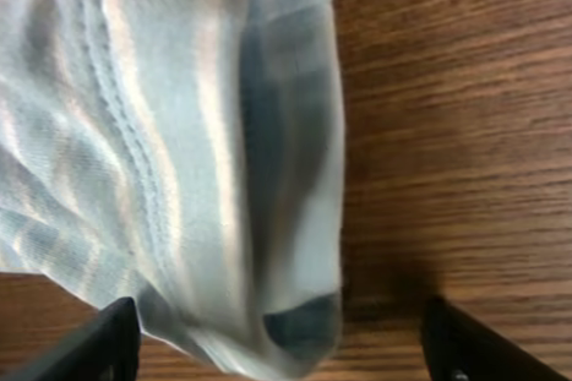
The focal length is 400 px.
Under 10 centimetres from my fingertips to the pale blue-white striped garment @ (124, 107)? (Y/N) Y.
